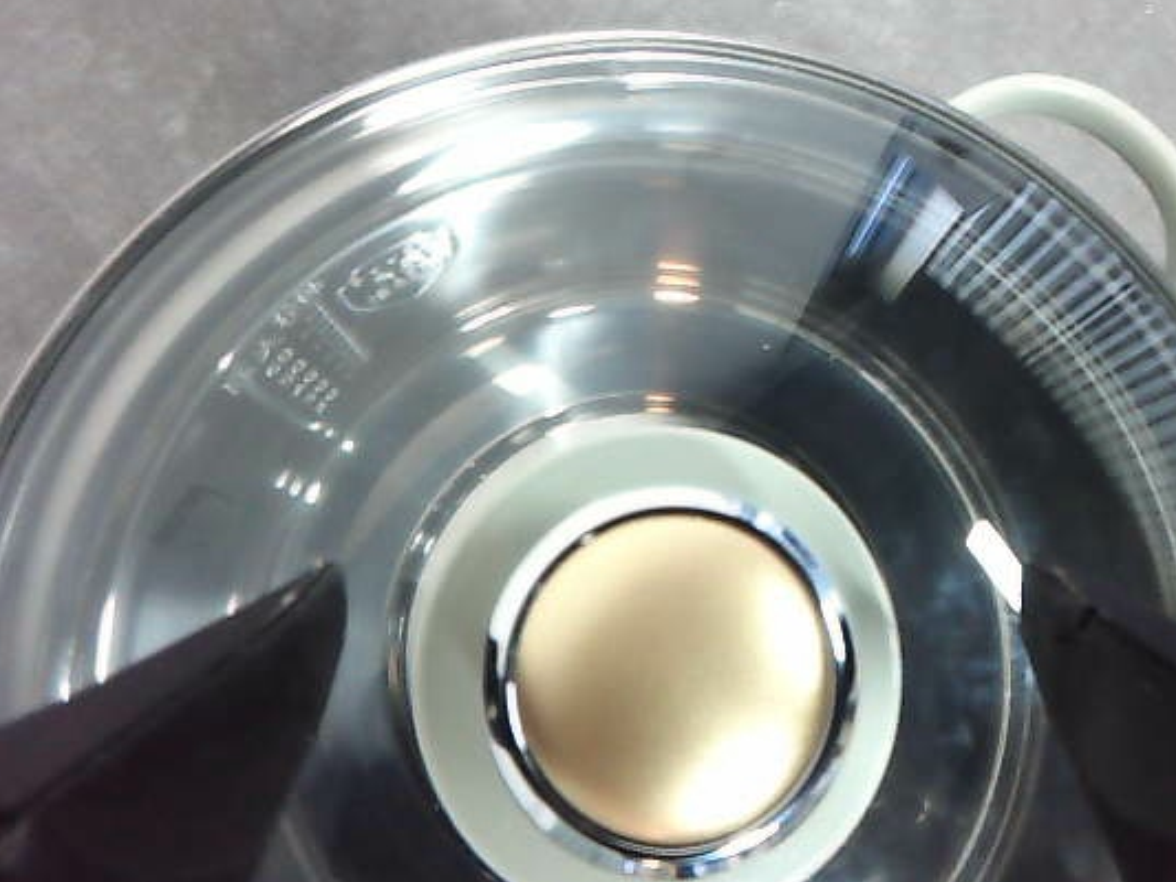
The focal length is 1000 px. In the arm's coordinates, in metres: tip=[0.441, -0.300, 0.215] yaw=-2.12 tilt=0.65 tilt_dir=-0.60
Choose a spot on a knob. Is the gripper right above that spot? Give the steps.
Knob: pixel (669, 678)
Going straight down, the gripper lands at: (690, 633)
Error right in the picture ≈ -0.003 m
Error up in the picture ≈ -0.005 m
Picture right, in the arm's axes = (cos(yaw), sin(yaw)) = (cos(-2.12), sin(-2.12)) = (-0.522, -0.853)
Picture up, in the arm's axes = (-sin(yaw), cos(yaw)) = (0.853, -0.522)
Move = error right × picture right + error up × picture up = -0.003 × (-0.522, -0.853) + (-0.005) × (0.853, -0.522) = (-0.003, 0.005) m
New position = tip + move = (0.441, -0.300) + (-0.003, 0.005) = (0.438, -0.295) m
Distance to move = √((-0.003)² + 0.005²) = 0.006 m
Lined up (within 0.02 m)? 0.006 < 0.02, so yes
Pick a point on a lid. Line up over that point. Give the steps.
Lid: pixel (627, 300)
Going straight down, the gripper lands at: (690, 633)
Error right in the picture ≈ -0.011 m
Error up in the picture ≈ 0.075 m
Picture right, in the arm's axes = (cos(yaw), sin(yaw)) = (cos(-2.12), sin(-2.12)) = (-0.522, -0.853)
Picture up, in the arm's axes = (-sin(yaw), cos(yaw)) = (0.853, -0.522)
Move = error right × picture right + error up × picture up = -0.011 × (-0.522, -0.853) + 0.075 × (0.853, -0.522) = (0.070, -0.030) m
New position = tip + move = (0.441, -0.300) + (0.070, -0.030) = (0.511, -0.330) m
Distance to move = √(0.070² + (-0.030)²) = 0.076 m
Lined up before the move (within 0.02 m)? 0.076 ≥ 0.02, so no
